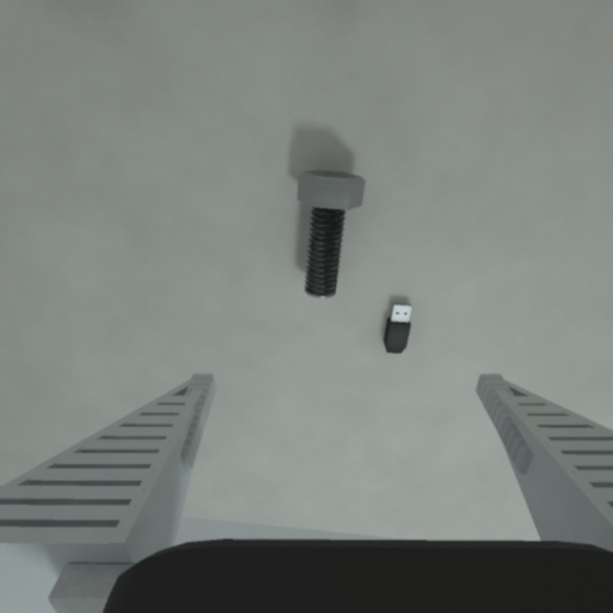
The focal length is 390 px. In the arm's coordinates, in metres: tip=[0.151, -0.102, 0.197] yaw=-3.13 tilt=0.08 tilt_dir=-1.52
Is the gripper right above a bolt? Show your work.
Bolt: pixel (326, 224)
Spot straight below the gripper: (329, 256)
Gap right in the image ≈ -0.002 m
Gap up in the image ≈ 0.018 m
Image right, in the arm's axes = (cos(yaw), sin(yaw)) = (cos(-3.13), sin(-3.13)) = (-1.000, -0.012)
Image up, in the arm's axes = (-sin(yaw), cos(yaw)) = (0.012, -1.000)
Move = gap right × image right + gap up × image up = -0.002 × (-1.000, -0.012) + 0.018 × (0.012, -1.000) = (0.002, -0.018) m
Target = tip + move = (0.151, -0.102) + (0.002, -0.018) = (0.153, -0.120) m
Distance to move = √(0.002² + (-0.018)²) = 0.018 m
Lined up (within 0.02 m)? 0.018 < 0.02, so yes
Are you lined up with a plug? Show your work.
Plug: pixel (397, 327)
Spot straight below the gripper: (329, 256)
Gap right in the image ≈ 0.046 m
Gap up in the image ≈ -0.054 m
Image right, in the arm's axes = (cos(yaw), sin(yaw)) = (cos(-3.13), sin(-3.13)) = (-1.000, -0.012)
Image up, in the arm's axes = (-sin(yaw), cos(yaw)) = (0.012, -1.000)
Move = gap right × image right + gap up × image up = 0.046 × (-1.000, -0.012) + (-0.054) × (0.012, -1.000) = (-0.047, 0.053) m
Target = tip + move = (0.151, -0.102) + (-0.047, 0.053) = (0.104, -0.049) m
Distance to move = √((-0.047)² + 0.053²) = 0.071 m
Lined up (within 0.02 m)? 0.071 ≥ 0.02, so no
